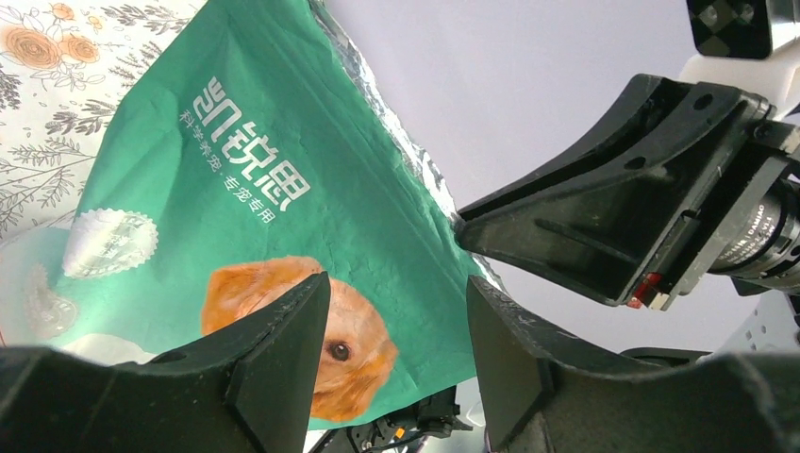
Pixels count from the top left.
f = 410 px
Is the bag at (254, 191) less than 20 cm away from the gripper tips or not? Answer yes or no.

yes

